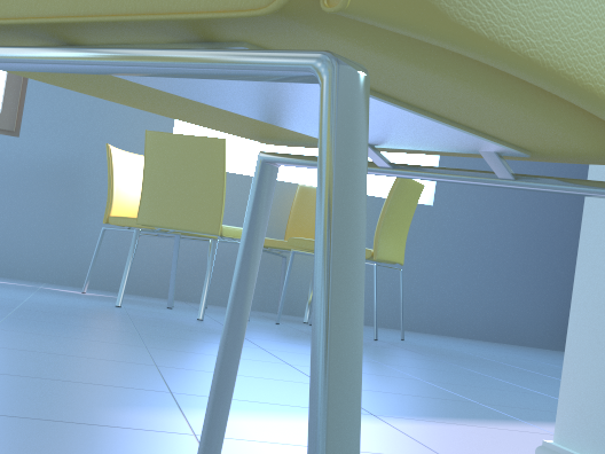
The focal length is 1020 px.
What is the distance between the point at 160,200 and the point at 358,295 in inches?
143

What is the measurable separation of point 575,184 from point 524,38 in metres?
0.25

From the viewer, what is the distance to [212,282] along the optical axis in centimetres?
541

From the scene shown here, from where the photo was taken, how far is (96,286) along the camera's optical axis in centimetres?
528

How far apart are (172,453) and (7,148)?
430cm

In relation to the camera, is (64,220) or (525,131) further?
(64,220)

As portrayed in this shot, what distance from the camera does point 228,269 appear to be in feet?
17.8

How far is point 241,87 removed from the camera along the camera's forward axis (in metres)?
0.61

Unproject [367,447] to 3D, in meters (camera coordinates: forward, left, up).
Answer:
(1.40, -0.09, -0.31)

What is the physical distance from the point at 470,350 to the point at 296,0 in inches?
164

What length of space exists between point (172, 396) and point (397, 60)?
4.16ft

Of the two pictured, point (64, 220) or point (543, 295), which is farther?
point (543, 295)

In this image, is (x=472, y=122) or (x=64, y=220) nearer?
(x=472, y=122)

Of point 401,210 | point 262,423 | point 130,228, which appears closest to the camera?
point 262,423

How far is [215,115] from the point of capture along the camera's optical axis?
790 mm

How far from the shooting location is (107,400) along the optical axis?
151cm

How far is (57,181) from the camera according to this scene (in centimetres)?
525

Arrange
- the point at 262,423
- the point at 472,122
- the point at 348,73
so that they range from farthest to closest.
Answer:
the point at 262,423 → the point at 472,122 → the point at 348,73

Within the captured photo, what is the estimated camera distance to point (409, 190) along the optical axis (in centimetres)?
432

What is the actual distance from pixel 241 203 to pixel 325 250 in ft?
16.6

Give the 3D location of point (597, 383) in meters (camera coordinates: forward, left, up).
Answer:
(1.16, -0.34, -0.18)

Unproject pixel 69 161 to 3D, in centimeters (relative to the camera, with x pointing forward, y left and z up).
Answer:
(527, 119, 34)

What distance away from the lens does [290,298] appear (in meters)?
5.49
